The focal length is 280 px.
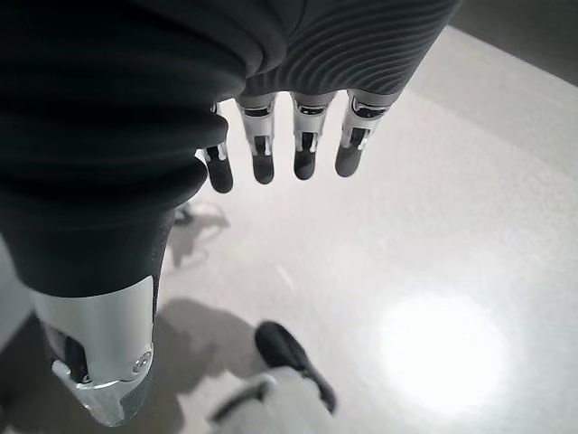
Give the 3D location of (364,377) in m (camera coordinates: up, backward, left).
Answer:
(-0.285, -0.502, -0.143)

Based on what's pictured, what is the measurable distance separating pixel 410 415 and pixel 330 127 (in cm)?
57.0

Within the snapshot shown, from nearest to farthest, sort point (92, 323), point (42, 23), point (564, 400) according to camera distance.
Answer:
point (42, 23) < point (92, 323) < point (564, 400)

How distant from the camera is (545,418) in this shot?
0.439 metres

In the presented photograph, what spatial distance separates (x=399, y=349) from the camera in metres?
0.501

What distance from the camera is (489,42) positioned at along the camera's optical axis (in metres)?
0.574

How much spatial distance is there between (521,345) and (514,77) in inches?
20.11

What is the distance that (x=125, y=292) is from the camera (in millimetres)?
70

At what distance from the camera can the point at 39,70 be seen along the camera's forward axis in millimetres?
41

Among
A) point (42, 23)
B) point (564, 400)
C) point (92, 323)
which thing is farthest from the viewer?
point (564, 400)

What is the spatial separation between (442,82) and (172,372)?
826 millimetres

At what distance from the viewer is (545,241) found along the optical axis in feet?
1.589

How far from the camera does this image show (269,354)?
51.9 centimetres

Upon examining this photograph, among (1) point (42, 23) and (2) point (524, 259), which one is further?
(2) point (524, 259)

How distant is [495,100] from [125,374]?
72.1 cm

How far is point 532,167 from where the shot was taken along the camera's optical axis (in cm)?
51.3

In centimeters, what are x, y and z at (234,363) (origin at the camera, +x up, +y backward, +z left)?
(-29.0, -56.0, 10.2)

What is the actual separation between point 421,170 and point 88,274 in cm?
59.7

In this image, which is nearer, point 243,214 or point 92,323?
point 92,323

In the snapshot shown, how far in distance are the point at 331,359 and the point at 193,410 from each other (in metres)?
0.298

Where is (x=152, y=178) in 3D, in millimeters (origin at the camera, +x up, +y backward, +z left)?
(9, -60, 29)

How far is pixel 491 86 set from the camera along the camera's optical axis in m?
0.560
